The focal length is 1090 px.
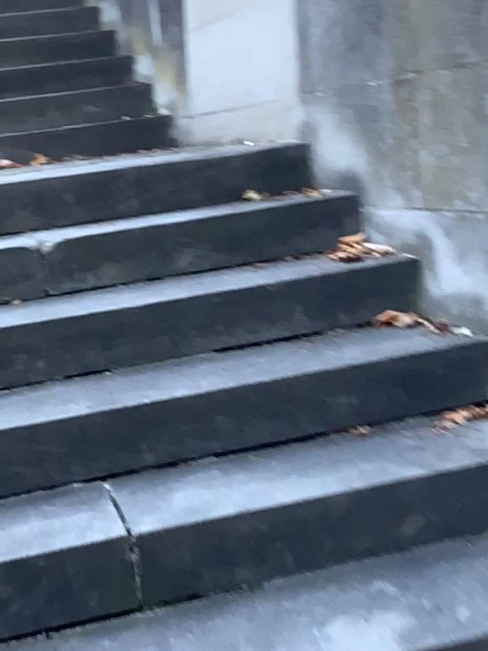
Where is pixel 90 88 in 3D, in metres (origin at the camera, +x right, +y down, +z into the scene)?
(-0.70, -1.08, 4.96)

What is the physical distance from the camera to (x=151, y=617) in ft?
6.26

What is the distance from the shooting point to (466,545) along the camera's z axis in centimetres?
205

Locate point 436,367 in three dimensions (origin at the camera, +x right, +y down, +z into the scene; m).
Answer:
(0.42, 0.09, 2.36)

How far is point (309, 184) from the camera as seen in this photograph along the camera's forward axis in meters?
3.12

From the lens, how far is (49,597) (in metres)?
1.87

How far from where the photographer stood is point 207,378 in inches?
91.4

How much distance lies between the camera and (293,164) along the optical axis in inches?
125

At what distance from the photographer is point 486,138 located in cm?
237

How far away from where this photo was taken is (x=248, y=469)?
217 cm

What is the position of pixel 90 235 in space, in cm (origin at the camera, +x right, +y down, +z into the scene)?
(-40, -24, 285)

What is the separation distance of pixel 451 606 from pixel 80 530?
664 mm

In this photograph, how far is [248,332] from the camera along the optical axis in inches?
102
